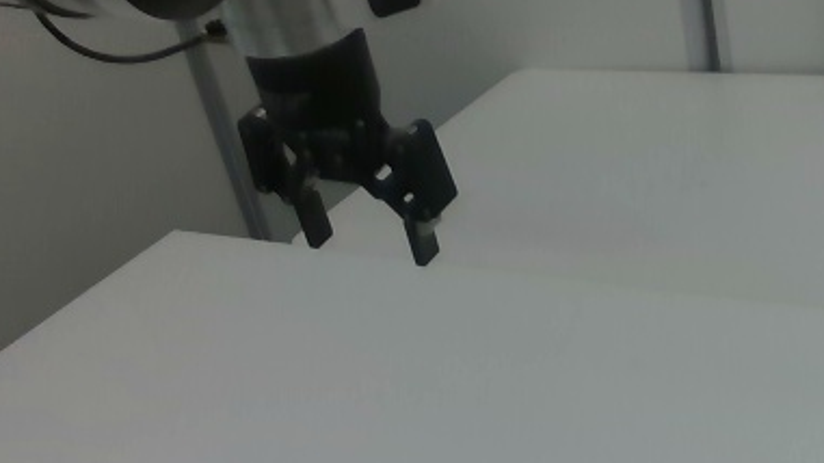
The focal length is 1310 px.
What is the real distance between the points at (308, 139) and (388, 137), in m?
0.06
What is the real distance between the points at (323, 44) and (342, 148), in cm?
7.6
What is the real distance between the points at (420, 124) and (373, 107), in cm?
3.2
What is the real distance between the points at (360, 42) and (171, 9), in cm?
15.1
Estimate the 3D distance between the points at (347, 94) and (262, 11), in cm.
7.5
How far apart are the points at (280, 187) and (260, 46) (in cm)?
15.0
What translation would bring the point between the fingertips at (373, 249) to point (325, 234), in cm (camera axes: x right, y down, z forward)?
-3.7, -1.2, 1.8
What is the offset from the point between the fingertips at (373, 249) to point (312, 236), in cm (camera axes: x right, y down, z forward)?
-4.4, -1.0, 0.6
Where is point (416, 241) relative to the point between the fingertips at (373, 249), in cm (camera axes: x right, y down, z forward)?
3.6, -0.3, -4.1
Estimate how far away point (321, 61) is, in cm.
80.1
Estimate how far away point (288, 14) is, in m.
0.77
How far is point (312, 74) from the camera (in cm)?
80.1
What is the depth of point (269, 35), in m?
0.78
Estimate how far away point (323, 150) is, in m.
0.86
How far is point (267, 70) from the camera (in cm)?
80.5
